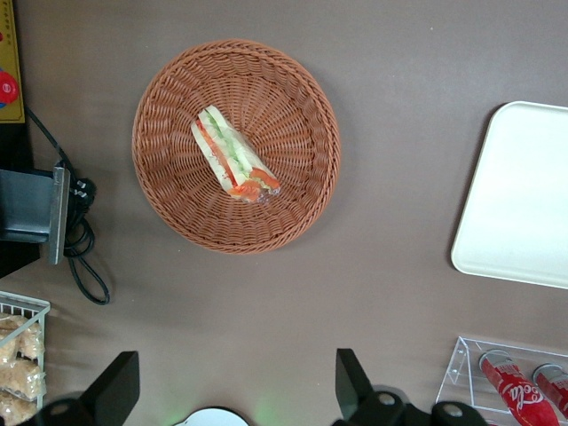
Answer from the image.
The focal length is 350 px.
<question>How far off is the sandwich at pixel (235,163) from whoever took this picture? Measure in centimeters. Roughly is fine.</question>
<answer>It's 42 cm away.</answer>
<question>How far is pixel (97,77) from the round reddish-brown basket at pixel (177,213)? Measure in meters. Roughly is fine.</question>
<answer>Around 0.24 m, point to point.</answer>
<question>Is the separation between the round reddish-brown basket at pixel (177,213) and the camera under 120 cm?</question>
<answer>yes</answer>
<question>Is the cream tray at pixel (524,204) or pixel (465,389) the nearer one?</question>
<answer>That's the cream tray at pixel (524,204).</answer>
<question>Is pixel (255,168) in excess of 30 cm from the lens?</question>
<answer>yes</answer>
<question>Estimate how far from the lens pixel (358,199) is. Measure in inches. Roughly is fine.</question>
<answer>21 in.</answer>
